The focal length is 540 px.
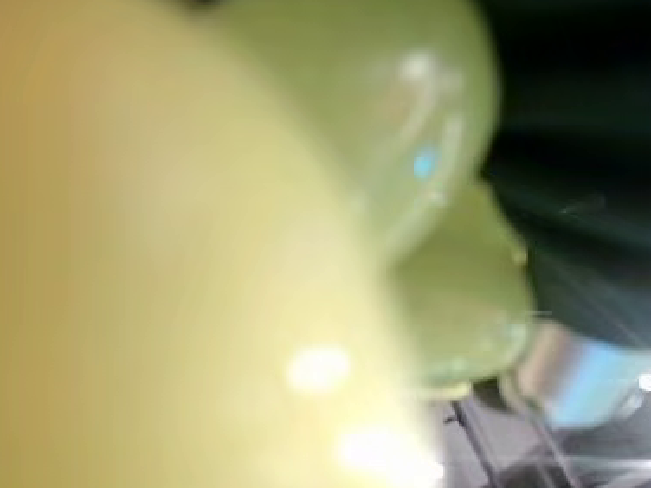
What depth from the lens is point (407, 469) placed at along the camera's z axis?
0.073 metres

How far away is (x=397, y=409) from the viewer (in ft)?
0.214

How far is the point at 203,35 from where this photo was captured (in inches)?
2.22

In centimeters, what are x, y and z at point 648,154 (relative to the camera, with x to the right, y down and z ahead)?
(2.8, -0.8, 5.2)

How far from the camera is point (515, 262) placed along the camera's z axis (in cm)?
7.5

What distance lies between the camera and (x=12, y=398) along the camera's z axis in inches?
1.72

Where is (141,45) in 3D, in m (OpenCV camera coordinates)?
(-0.018, -0.019, 0.054)

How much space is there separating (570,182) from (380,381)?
2.9 cm

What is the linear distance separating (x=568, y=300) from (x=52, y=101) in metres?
0.062

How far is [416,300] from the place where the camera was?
7.6 cm

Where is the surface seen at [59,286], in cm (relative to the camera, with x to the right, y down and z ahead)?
(-2.4, 0.4, 4.7)

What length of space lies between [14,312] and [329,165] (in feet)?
0.108

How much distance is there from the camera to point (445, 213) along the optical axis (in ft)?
0.253

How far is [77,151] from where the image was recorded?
5.1cm

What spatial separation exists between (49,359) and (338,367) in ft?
0.097

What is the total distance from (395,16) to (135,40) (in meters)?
0.025

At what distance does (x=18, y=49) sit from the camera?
52 millimetres

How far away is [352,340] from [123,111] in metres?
0.033
